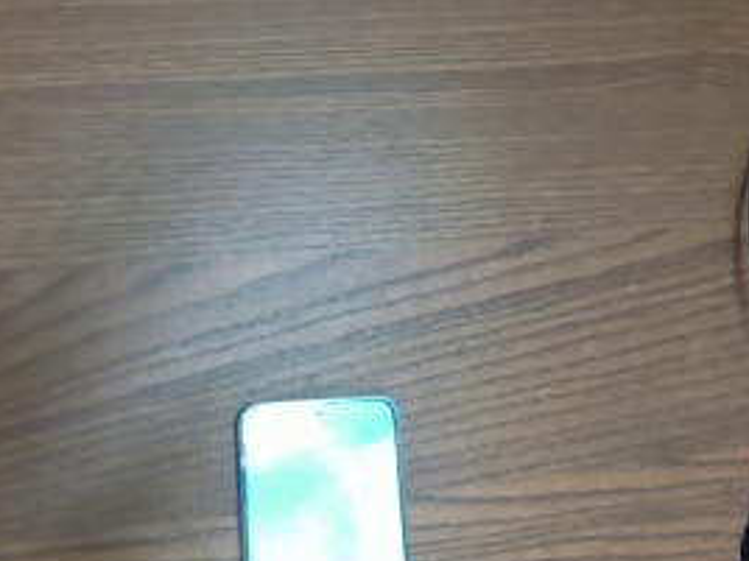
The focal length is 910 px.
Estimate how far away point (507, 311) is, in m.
0.47
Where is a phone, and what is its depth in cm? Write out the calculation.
Location: (322, 517)
Endpoints: (245, 550), (407, 541)
Size in the image = sqrt((407 - 245)^2 + (550 - 541)^2) = 162 px
True size ≈ 7.6 cm
Distance = focal length * true size / size in the image = 910 * 7.6 / 162 = 42.7 cm
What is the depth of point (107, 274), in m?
0.43
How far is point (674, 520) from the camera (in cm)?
46.3
